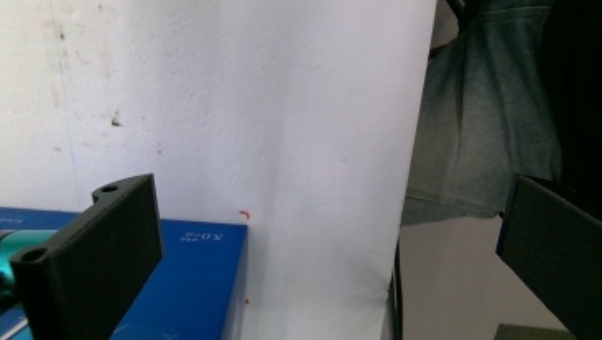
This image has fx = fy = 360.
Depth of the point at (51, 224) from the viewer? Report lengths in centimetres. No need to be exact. 30
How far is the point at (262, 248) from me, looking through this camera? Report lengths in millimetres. 340
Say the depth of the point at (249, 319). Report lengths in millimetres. 363
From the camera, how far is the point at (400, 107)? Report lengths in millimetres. 307
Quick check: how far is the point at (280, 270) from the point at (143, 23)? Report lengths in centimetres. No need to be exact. 25
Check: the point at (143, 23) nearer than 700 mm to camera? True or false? true
